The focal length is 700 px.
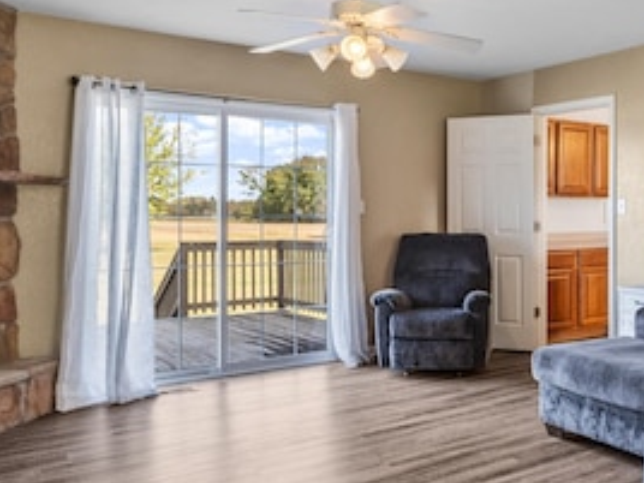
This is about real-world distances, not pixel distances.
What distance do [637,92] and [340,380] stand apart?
3185 mm

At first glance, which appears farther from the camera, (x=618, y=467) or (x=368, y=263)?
(x=368, y=263)

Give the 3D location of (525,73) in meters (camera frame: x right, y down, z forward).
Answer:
(1.86, -1.55, 6.12)

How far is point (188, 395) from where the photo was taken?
5.27m

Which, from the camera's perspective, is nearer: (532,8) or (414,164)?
(532,8)

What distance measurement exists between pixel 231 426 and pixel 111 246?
1.57 m

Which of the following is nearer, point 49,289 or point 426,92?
point 49,289

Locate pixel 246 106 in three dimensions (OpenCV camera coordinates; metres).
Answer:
(-0.54, -1.06, 5.74)

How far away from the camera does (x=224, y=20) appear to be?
493 centimetres

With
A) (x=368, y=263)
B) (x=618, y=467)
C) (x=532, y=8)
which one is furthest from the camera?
(x=368, y=263)

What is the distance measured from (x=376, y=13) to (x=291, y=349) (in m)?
3.35

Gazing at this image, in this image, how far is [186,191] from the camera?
563 centimetres

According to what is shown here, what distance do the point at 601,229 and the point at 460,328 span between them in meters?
2.82

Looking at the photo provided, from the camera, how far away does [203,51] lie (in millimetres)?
5562

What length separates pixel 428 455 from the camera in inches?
141

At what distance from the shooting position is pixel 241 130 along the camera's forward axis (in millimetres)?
5766

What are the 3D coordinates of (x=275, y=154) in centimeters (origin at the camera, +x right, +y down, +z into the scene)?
(-33, -71, 589)

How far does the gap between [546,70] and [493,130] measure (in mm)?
717

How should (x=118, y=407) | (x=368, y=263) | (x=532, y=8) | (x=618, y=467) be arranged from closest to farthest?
(x=618, y=467), (x=532, y=8), (x=118, y=407), (x=368, y=263)

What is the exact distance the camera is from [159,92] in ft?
17.8

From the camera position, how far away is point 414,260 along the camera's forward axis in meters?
6.04

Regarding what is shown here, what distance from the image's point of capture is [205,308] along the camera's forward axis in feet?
18.9

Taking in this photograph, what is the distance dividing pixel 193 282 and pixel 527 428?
9.47ft
